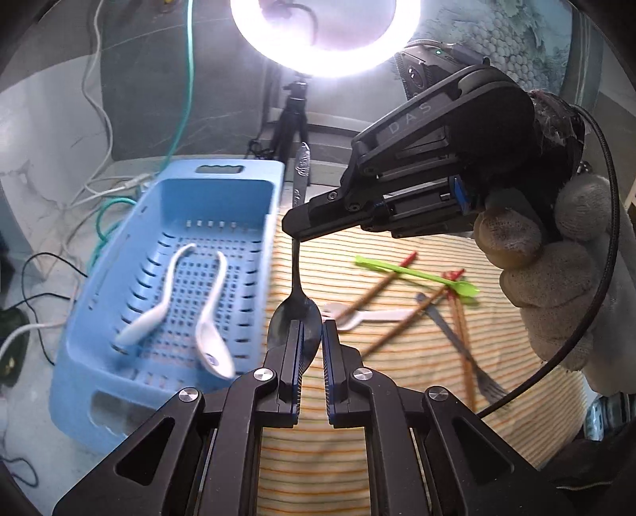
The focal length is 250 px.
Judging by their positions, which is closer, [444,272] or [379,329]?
[379,329]

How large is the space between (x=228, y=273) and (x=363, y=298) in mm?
159

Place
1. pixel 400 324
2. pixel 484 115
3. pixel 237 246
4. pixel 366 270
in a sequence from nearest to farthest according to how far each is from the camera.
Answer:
pixel 484 115
pixel 400 324
pixel 366 270
pixel 237 246

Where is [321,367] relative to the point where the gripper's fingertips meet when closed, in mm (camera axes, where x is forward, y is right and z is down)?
(66, 7, 54)

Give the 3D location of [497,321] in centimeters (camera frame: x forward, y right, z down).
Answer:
(25.5, 24.7, 7.8)

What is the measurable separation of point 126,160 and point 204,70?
10.56 inches

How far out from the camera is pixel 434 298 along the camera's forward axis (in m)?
0.26

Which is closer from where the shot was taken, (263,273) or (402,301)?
(263,273)

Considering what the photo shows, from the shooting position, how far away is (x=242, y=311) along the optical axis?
0.820ft

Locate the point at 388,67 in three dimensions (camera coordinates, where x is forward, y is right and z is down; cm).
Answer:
(34.8, 14.7, -38.4)

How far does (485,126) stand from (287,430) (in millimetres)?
220

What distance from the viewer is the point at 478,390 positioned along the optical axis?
0.19 metres

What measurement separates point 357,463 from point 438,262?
0.28 m

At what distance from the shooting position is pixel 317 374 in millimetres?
191

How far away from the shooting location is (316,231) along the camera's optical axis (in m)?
0.14

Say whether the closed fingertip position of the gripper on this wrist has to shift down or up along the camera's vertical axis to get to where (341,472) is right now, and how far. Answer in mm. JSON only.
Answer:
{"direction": "down", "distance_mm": 123}

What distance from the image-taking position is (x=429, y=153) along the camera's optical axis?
91 mm

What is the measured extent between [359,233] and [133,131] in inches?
19.35

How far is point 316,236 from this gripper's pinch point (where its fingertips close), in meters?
0.05

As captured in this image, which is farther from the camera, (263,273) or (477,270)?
(477,270)

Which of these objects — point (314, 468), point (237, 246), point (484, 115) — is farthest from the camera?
point (237, 246)

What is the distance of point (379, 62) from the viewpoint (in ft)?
0.86

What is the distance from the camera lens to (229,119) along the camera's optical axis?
372 mm

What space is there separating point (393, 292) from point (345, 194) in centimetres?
17.9

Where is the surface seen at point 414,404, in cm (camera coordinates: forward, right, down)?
(6.5, 3.3, 4.6)

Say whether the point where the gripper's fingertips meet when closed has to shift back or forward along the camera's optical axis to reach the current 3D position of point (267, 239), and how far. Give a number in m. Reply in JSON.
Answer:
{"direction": "forward", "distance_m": 0.092}

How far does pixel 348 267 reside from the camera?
0.933ft
